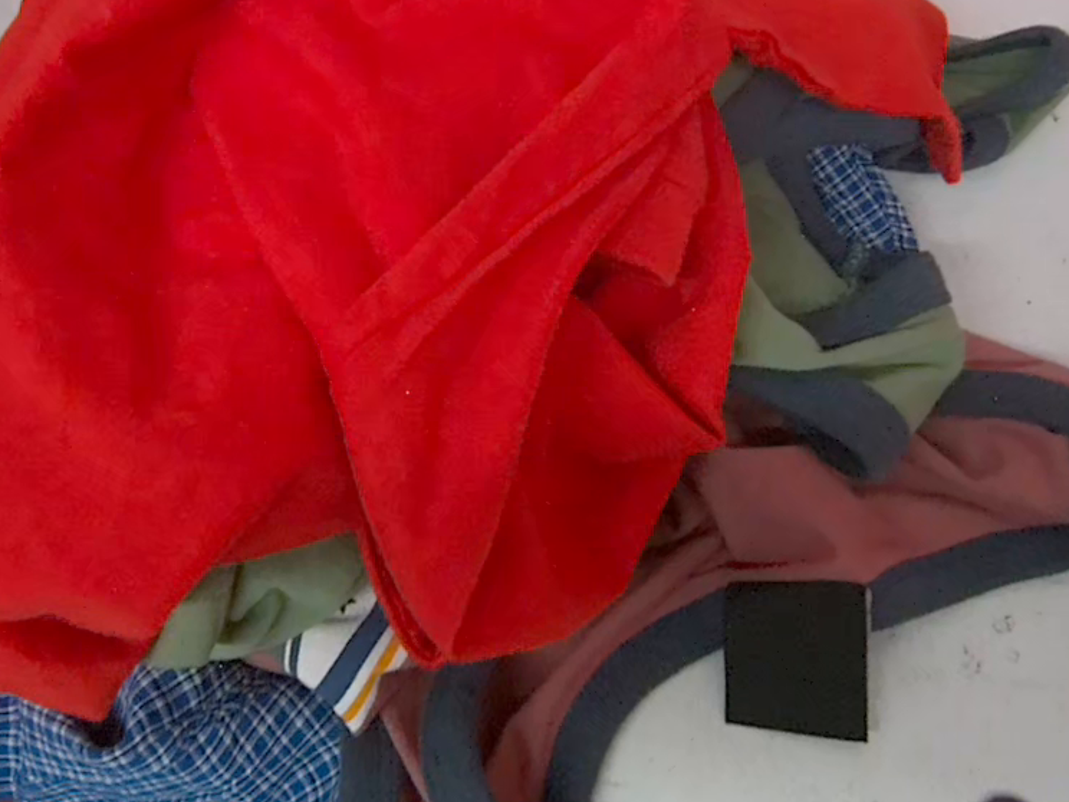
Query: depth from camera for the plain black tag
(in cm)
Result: 26.6
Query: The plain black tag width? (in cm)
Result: 3.8
